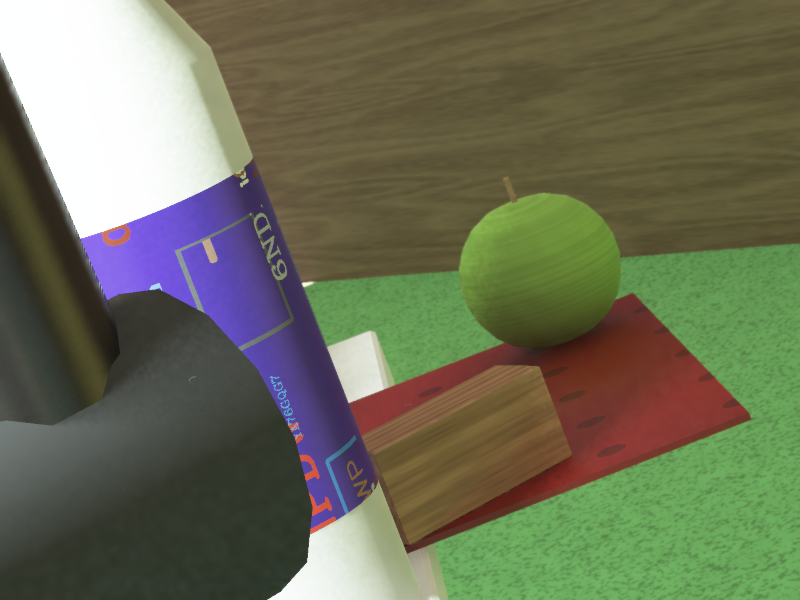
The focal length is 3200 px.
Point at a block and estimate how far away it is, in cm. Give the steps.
Location: (466, 448)
Opposite edges: (439, 395), (494, 499)
Apparent size = √((494 − 439)² + (499 − 395)²) = 118 px
True size ≈ 4.1 cm
Depth = focal length × true size ÷ apparent size = 3200 × 4.1 ÷ 118 = 111.2 cm
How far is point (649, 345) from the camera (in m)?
1.21
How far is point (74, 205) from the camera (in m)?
0.95
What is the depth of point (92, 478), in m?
0.75
